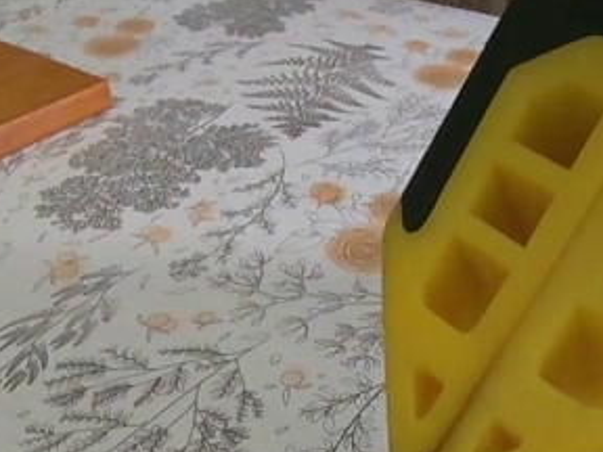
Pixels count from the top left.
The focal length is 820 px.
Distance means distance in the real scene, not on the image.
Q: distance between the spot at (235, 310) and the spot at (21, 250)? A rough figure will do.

Roughly 115 millimeters in a straight line.

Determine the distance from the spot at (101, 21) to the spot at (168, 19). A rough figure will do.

Straight line: 50 millimeters.

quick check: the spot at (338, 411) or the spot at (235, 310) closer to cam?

Closer: the spot at (338, 411)

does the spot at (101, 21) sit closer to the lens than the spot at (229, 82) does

No.

